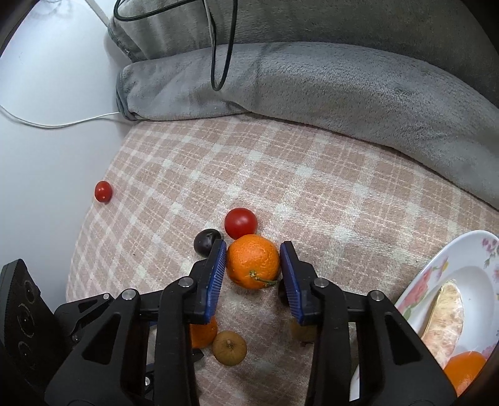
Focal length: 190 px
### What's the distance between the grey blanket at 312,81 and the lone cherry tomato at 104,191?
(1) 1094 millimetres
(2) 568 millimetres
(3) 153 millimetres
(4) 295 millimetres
4

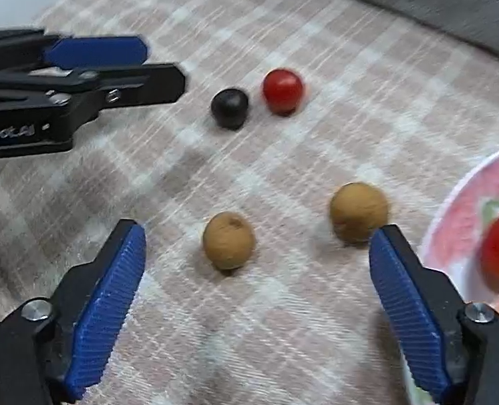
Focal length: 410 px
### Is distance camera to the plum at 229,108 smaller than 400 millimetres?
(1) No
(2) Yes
2

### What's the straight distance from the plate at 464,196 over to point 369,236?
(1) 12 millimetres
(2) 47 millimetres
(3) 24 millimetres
2

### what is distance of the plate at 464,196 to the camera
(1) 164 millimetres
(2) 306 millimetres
1

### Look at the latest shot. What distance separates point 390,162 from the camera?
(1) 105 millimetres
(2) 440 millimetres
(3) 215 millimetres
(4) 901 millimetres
3

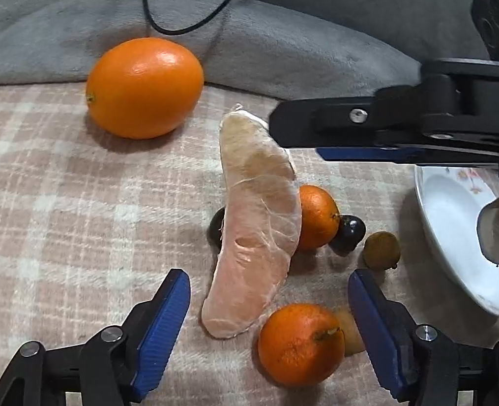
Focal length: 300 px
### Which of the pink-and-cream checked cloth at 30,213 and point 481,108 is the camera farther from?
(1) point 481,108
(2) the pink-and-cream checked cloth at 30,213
2

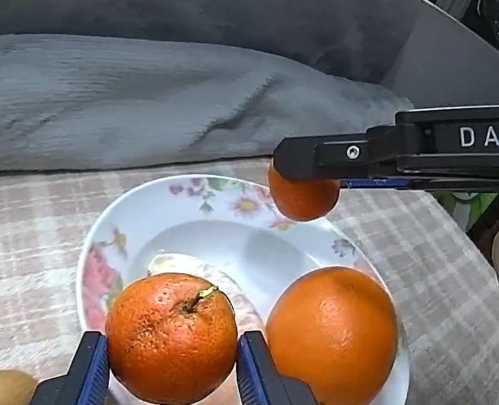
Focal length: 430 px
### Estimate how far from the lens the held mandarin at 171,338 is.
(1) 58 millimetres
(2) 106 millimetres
2

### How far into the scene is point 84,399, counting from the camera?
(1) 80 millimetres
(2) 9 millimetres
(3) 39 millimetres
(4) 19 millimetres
1

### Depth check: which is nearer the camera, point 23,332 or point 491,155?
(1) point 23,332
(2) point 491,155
2

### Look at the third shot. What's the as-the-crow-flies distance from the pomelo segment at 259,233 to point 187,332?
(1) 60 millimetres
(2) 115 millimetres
1

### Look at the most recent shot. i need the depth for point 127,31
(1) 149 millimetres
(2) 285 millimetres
2

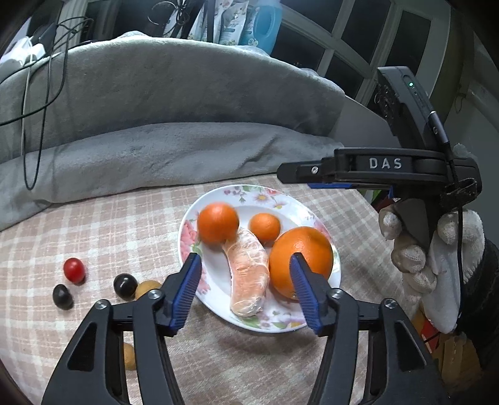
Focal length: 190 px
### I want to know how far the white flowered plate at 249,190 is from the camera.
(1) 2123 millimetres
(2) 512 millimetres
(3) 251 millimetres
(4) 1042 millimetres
3

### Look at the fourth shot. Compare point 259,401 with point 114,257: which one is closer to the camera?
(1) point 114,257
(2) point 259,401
2

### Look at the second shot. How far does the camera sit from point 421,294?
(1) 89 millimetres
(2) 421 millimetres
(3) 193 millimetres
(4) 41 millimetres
1

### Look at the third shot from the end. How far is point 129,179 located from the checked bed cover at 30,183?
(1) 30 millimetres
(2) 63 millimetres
2

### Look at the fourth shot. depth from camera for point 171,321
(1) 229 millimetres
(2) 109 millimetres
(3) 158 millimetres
2

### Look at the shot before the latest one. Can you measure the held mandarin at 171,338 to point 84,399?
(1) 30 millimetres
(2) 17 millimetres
1

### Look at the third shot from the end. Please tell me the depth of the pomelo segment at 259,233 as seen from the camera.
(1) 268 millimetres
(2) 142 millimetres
2

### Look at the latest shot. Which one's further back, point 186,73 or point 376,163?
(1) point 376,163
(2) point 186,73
2

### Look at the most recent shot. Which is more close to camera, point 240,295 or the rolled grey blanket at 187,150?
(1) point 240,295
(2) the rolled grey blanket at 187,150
1

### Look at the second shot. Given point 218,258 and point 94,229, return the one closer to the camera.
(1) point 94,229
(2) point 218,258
2

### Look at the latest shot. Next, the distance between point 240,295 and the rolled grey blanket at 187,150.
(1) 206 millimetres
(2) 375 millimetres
1

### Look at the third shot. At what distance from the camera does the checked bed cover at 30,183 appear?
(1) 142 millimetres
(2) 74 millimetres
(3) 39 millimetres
1

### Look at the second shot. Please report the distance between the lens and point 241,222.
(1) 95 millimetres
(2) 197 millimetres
2

